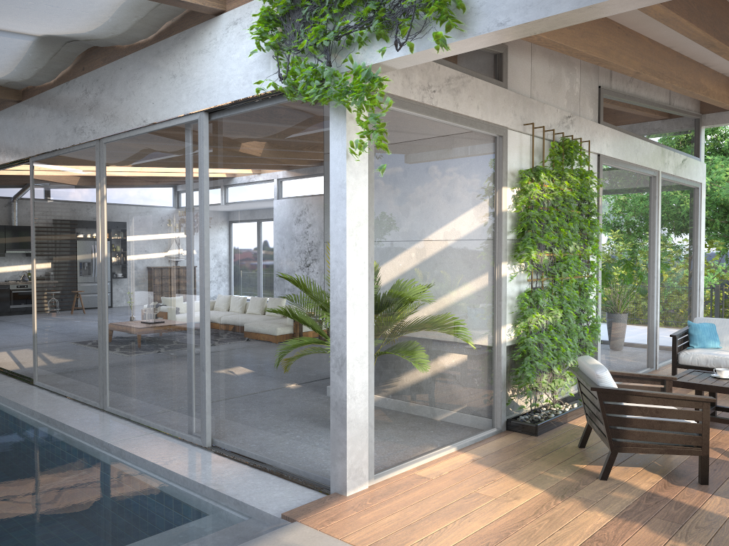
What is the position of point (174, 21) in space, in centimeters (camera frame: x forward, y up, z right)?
(533, 212, -160)

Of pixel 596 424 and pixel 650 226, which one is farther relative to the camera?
pixel 650 226

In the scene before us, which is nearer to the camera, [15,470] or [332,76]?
[332,76]

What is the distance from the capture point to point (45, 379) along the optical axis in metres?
7.37

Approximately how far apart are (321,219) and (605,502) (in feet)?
8.44

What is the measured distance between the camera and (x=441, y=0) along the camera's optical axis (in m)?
3.31

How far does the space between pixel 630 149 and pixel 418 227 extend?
4.20 metres

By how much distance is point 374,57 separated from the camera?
150 inches

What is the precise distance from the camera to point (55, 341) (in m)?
7.16

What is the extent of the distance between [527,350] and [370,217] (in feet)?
7.38

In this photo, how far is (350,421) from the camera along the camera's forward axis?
13.3ft

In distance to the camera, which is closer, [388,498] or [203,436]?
[388,498]

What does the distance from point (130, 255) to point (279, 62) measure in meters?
2.64

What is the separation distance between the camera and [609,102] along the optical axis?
7.21 meters

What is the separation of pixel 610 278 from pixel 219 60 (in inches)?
196

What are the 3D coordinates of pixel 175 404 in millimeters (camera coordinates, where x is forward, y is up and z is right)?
(5456, -1141, -1634)

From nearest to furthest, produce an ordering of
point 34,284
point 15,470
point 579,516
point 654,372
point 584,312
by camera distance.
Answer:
point 579,516, point 15,470, point 584,312, point 34,284, point 654,372

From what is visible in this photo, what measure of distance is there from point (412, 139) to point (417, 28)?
1.08 meters

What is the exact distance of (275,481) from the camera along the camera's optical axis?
4.40 m

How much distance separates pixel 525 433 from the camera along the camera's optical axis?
17.9 feet

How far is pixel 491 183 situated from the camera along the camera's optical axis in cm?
537

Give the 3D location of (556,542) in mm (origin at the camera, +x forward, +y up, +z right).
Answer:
(3416, -1458, 1038)

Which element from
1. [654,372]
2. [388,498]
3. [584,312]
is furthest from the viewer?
[654,372]
